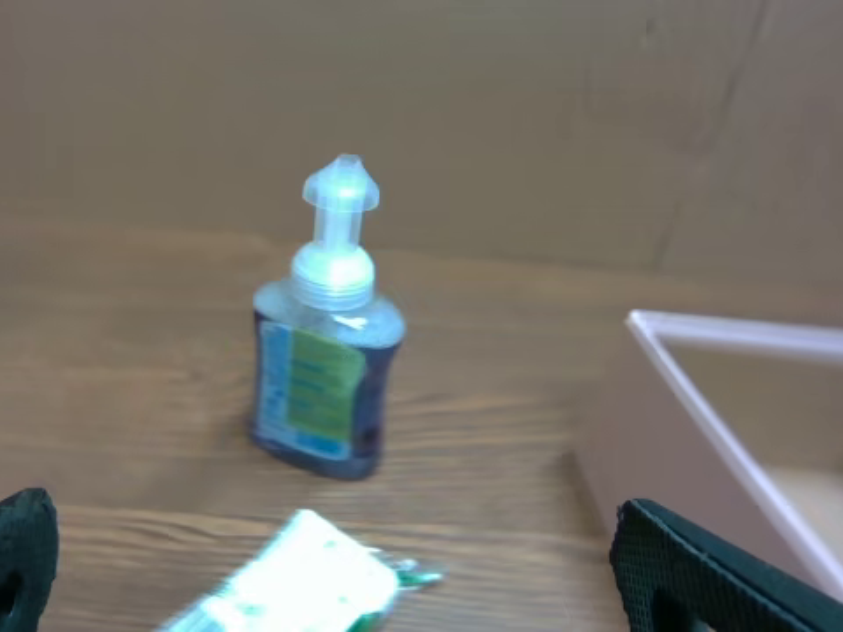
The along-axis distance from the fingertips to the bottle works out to 18 cm.
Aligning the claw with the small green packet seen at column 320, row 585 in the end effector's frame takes 1 cm to the left and 13 cm down.
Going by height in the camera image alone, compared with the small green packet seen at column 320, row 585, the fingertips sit higher.
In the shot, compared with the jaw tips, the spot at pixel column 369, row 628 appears lower.
